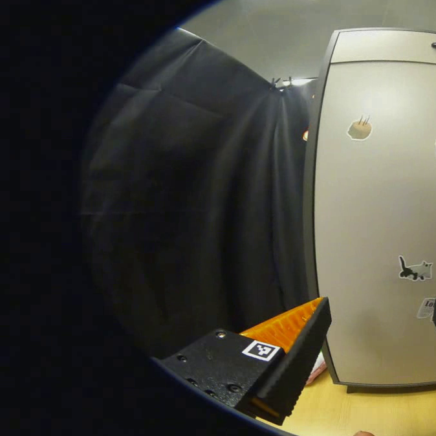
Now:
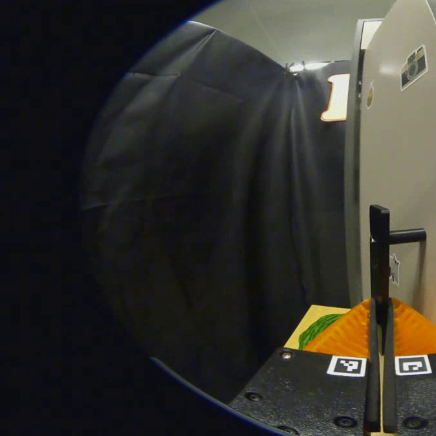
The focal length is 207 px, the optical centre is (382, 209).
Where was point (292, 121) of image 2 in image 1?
[275, 139]
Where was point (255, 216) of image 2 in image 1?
[234, 237]
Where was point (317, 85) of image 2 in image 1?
[302, 102]
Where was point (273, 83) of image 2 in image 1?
[257, 99]
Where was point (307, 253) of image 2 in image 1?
[288, 275]
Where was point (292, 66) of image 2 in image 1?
[278, 82]
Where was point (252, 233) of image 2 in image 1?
[230, 254]
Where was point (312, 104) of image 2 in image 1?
[296, 122]
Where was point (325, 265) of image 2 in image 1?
[306, 288]
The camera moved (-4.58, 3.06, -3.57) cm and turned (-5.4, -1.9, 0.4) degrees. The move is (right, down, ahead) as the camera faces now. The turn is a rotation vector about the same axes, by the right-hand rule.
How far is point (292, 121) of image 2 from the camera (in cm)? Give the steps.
In image 1: (275, 139)
Lens distortion: too large to triangulate
Depth ≈ 87.0 cm
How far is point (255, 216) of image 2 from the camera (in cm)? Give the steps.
In image 1: (234, 237)
Lens distortion: too large to triangulate
Depth ≈ 67.3 cm
